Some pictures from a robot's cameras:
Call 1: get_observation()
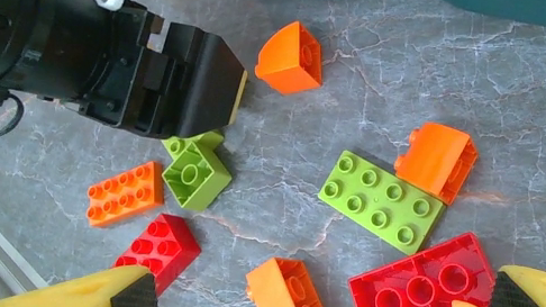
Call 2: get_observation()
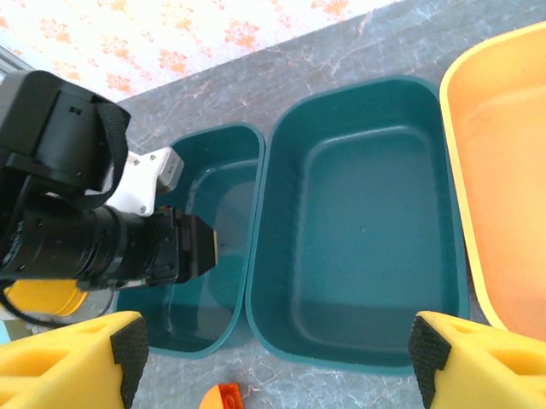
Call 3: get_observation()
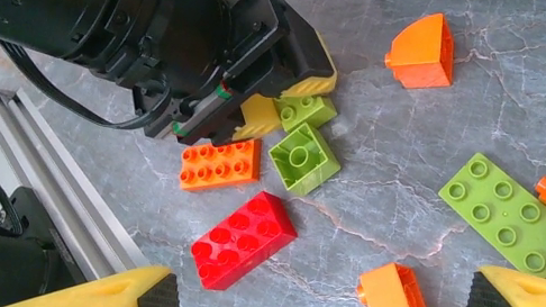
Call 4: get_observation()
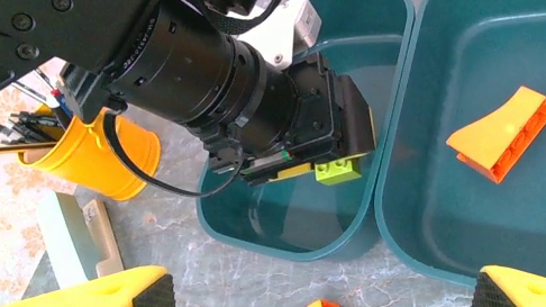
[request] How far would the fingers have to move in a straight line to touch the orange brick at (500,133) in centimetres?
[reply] ~24.3 cm
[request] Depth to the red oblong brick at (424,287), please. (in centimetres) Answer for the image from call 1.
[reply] ~20.2 cm
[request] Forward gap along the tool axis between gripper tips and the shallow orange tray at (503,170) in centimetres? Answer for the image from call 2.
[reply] ~19.3 cm
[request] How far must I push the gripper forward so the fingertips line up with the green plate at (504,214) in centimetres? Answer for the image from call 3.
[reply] ~10.5 cm
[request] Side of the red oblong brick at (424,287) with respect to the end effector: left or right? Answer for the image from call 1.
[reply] right
